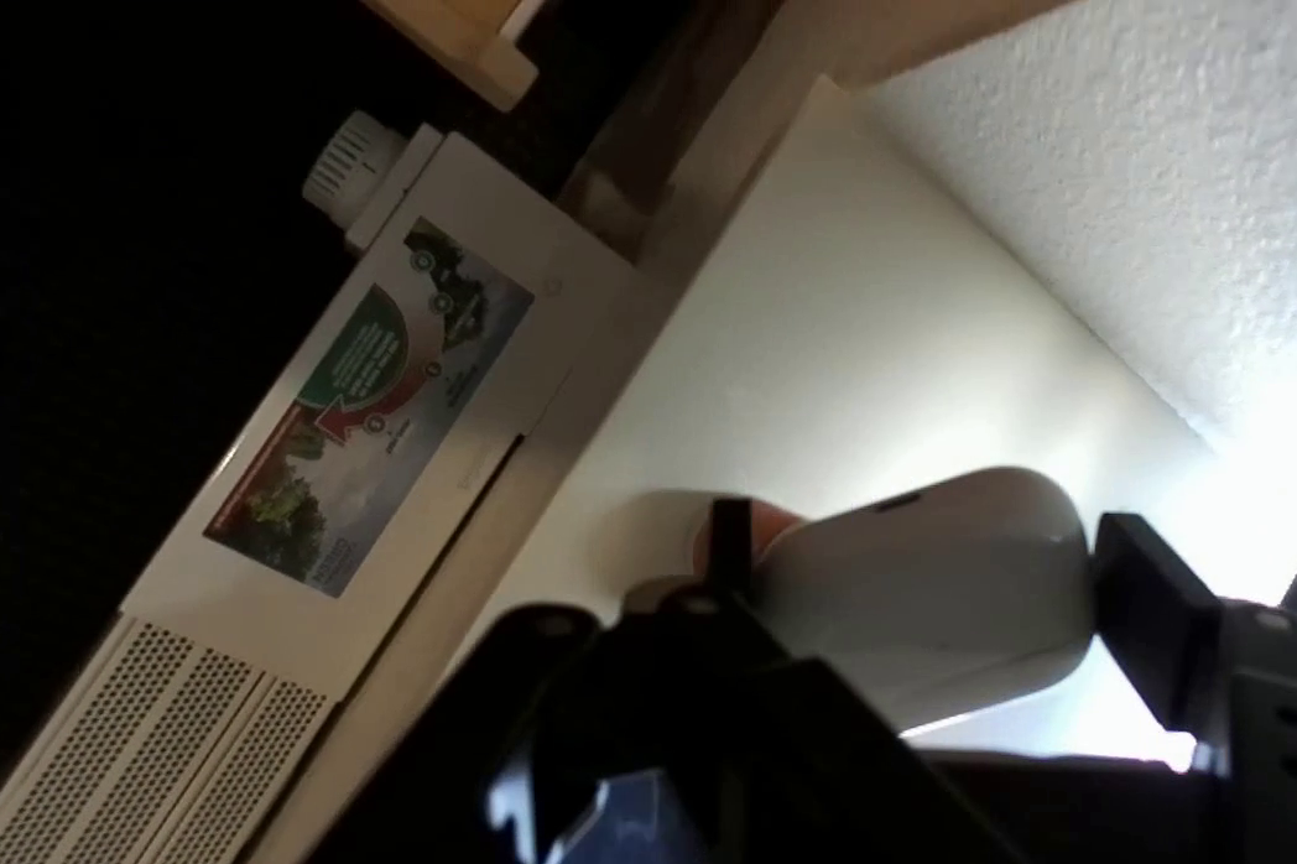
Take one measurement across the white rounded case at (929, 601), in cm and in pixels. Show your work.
Real size ≈ 4.1 cm
Endpoints: (896, 497), (964, 713)
Size in the image = √((964 - 896)² + (713 - 497)²) = 226 px
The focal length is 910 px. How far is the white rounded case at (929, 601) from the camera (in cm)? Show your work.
Distance = focal length · real size / size in the image = 910 · 4.1 / 226 = 16.5 cm
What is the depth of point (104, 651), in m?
0.46
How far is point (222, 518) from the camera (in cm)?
47.8
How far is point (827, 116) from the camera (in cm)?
40.8
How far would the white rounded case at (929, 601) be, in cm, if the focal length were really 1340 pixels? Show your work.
Distance = focal length · real size / size in the image = 1340 · 4.1 / 226 = 24.3 cm
